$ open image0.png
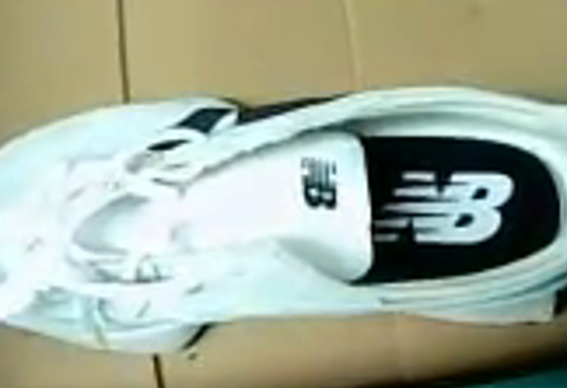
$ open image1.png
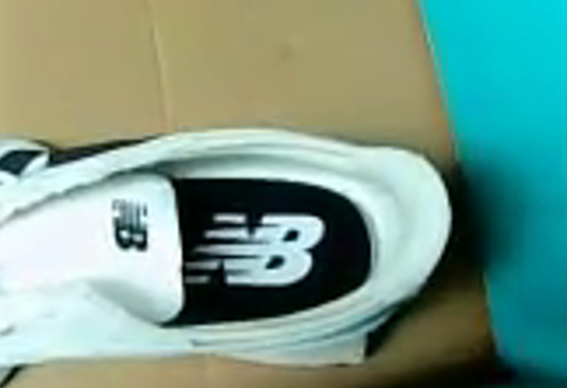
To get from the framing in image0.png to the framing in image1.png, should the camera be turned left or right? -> right
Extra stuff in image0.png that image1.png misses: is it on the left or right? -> left
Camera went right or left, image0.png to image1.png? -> right
